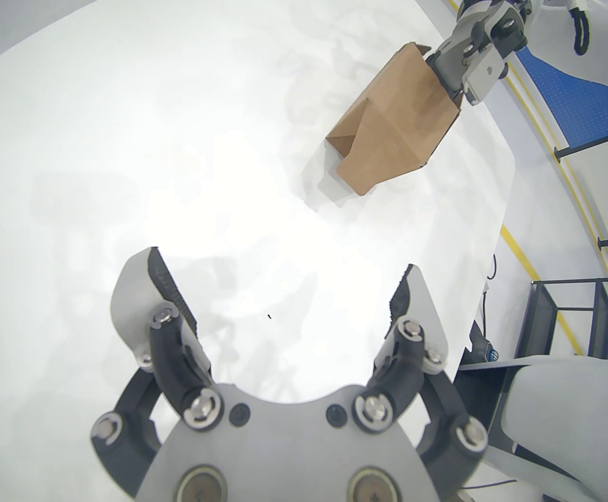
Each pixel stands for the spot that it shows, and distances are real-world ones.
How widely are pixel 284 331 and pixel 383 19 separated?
48.5cm

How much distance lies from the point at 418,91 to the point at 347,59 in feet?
0.513

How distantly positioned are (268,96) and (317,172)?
93 mm

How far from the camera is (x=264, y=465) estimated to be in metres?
0.049

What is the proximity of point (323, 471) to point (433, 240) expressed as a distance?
346 millimetres

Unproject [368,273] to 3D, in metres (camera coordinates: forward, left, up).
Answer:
(0.262, -0.090, -0.021)

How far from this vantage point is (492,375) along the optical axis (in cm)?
57.6

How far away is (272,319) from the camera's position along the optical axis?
20.7cm

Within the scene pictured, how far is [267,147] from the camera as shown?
22.6 centimetres

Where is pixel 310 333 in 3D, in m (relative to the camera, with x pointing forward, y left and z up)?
(0.221, -0.019, -0.077)

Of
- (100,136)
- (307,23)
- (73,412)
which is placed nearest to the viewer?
(73,412)

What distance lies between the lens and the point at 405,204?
0.304 meters

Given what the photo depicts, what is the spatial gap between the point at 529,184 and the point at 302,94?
262.7cm

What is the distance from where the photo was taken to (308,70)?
25.9cm

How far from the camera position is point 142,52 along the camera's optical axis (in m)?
0.185

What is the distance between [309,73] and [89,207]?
265 millimetres

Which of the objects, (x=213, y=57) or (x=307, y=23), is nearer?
(x=213, y=57)

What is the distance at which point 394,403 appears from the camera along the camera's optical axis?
0.059m

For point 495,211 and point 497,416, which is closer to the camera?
point 495,211

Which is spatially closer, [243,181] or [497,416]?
[243,181]

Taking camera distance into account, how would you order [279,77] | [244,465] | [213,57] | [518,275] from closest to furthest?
[244,465]
[213,57]
[279,77]
[518,275]

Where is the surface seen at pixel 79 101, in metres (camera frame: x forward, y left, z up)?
(0.162, 0.165, 0.120)

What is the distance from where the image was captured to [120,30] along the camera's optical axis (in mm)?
178
